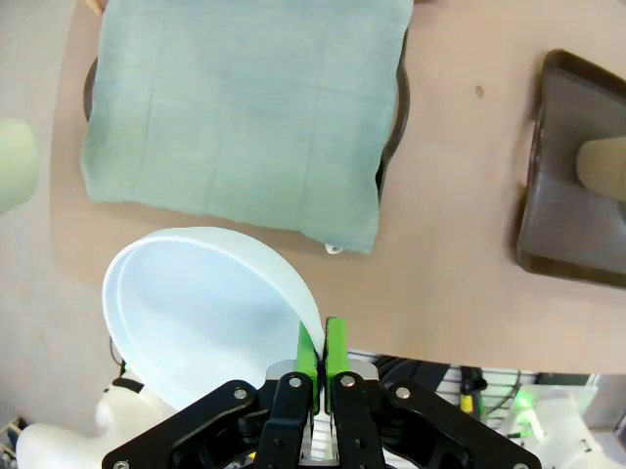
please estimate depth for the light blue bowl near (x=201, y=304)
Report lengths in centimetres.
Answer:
The distance from the camera to the light blue bowl near (x=201, y=304) is 16.4cm.
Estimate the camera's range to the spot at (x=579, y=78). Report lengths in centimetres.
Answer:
In camera coordinates, the spot at (x=579, y=78) has a depth of 33.8cm.
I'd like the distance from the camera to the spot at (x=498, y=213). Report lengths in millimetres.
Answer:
The range from the camera to the spot at (x=498, y=213) is 399mm.
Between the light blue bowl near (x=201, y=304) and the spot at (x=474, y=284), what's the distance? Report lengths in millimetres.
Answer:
The vector from the light blue bowl near (x=201, y=304) to the spot at (x=474, y=284) has a length of 369mm.
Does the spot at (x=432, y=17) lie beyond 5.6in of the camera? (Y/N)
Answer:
Y
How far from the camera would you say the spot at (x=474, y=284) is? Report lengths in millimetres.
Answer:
The estimated depth of the spot at (x=474, y=284) from the camera is 424mm.
